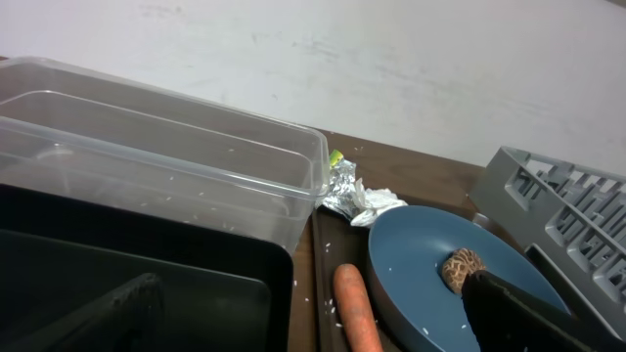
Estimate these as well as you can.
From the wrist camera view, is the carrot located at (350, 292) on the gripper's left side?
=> No.
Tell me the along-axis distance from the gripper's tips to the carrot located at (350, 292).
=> 0.133 m.
